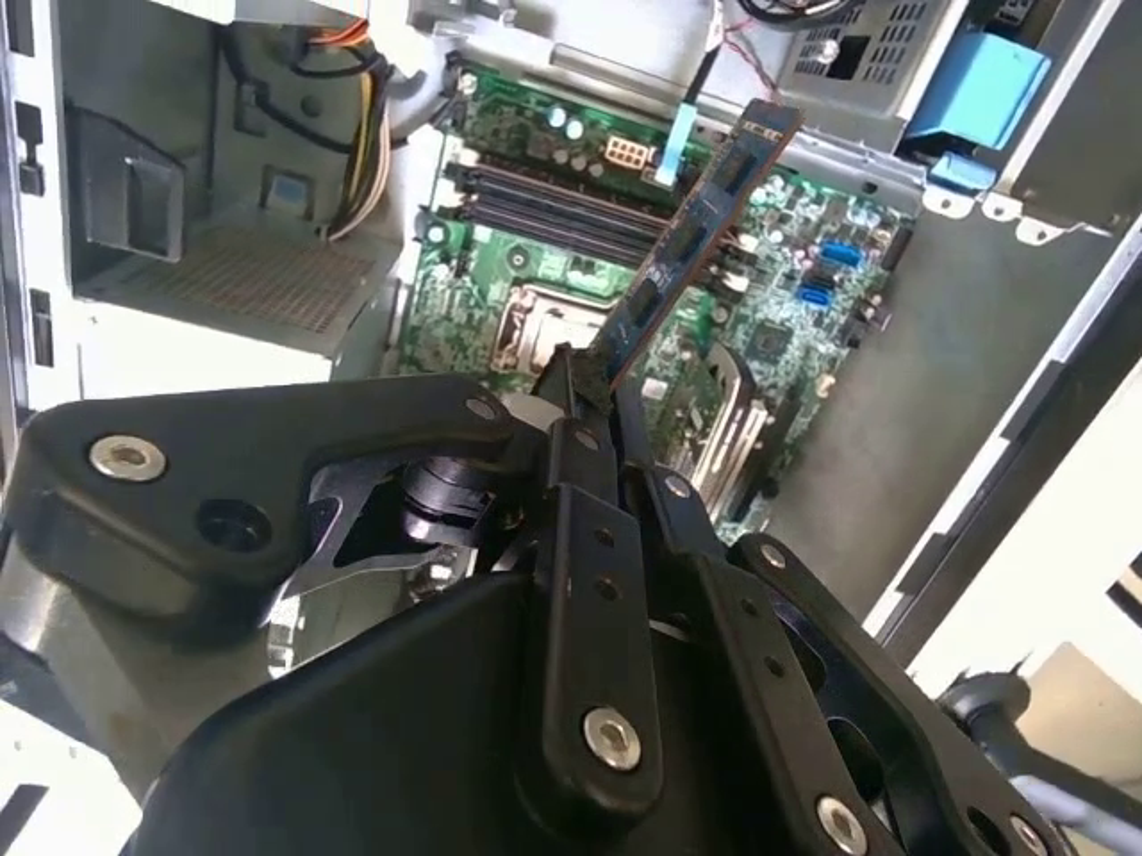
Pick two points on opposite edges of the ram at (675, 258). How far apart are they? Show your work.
Actual size ≈ 6.2 cm
Endpoints: (605, 360), (781, 105)
Size in the image = √((781 − 605)² + (360 − 105)²) = 310 px
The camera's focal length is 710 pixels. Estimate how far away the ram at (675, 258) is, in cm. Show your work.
Distance from the camera = focal length × actual size ÷ size in the image = 710 × 6.2 ÷ 310 = 14.2 cm
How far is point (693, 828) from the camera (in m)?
0.066
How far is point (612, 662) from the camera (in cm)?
7.2
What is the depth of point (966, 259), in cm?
32.4
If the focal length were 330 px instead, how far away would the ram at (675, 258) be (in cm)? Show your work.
Distance from the camera = focal length × actual size ÷ size in the image = 330 × 6.2 ÷ 310 = 6.6 cm
